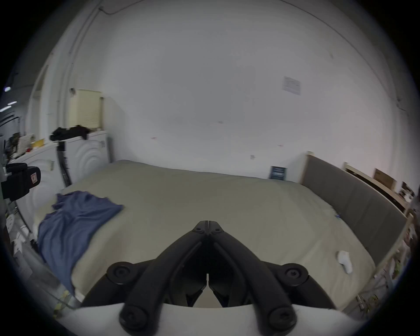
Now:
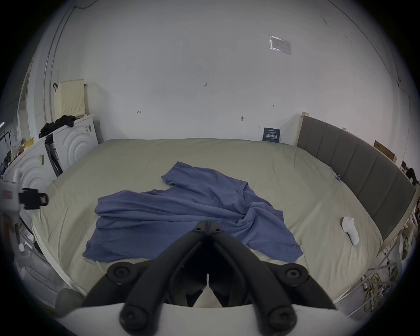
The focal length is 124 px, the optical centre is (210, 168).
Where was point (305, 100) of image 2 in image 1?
[310, 139]
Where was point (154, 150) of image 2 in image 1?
[168, 181]
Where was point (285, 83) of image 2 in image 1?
[294, 123]
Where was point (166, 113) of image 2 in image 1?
[181, 144]
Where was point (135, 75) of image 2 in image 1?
[154, 101]
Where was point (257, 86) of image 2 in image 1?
[268, 126]
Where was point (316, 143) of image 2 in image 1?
[319, 182]
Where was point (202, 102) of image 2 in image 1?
[216, 138]
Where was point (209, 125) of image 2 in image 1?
[220, 160]
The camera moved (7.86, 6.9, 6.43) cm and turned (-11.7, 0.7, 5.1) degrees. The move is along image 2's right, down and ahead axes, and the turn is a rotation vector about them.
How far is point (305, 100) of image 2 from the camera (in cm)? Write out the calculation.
In image 1: (310, 139)
Lens distortion: too large to triangulate
Estimated depth ≈ 86.4 cm
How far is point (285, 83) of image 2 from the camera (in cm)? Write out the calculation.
In image 1: (294, 123)
Lens distortion: too large to triangulate
Estimated depth ≈ 81.9 cm
